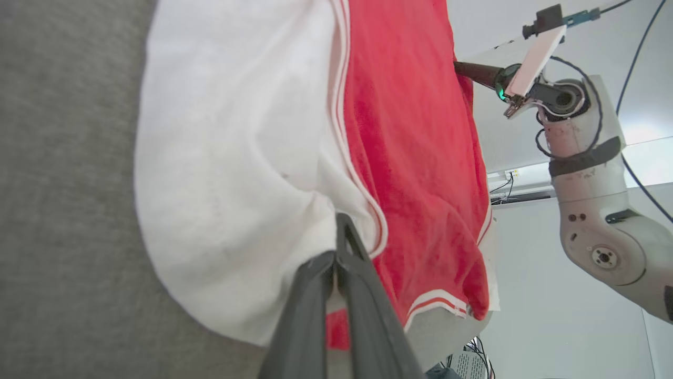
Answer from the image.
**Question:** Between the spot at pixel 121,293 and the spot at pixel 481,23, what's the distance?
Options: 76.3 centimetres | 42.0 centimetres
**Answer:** 76.3 centimetres

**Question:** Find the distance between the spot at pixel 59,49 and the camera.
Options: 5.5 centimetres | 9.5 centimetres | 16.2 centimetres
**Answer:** 5.5 centimetres

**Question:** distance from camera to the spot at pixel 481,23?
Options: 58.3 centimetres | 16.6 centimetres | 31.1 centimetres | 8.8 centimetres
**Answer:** 58.3 centimetres

